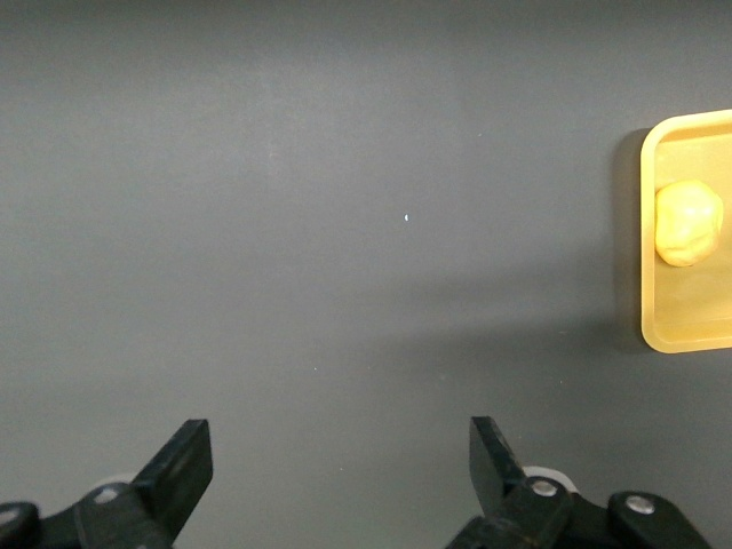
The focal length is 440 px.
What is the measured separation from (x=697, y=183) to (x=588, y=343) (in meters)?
0.211

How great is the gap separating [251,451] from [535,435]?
37.0 cm

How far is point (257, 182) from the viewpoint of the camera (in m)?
0.514

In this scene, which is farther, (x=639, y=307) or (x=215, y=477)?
(x=215, y=477)

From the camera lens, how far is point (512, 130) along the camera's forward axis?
1.624ft

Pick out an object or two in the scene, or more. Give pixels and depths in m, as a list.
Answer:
- tray (649, 245): 0.491 m

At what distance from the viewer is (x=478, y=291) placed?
0.531 m

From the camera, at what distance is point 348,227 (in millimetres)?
521

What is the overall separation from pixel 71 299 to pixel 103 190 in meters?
0.145

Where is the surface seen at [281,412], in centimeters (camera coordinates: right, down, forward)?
(-11.3, 17.1, 57.0)

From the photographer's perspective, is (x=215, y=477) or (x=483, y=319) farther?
(x=215, y=477)

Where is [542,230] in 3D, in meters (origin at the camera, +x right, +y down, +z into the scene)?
(0.202, -0.057, 0.515)

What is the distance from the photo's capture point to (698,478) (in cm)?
56.9

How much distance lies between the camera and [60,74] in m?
0.499

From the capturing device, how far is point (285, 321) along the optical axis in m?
0.546

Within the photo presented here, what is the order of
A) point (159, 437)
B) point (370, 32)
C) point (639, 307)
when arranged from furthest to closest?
point (159, 437) > point (639, 307) > point (370, 32)

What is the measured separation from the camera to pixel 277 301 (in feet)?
1.775

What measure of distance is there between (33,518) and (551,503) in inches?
4.57
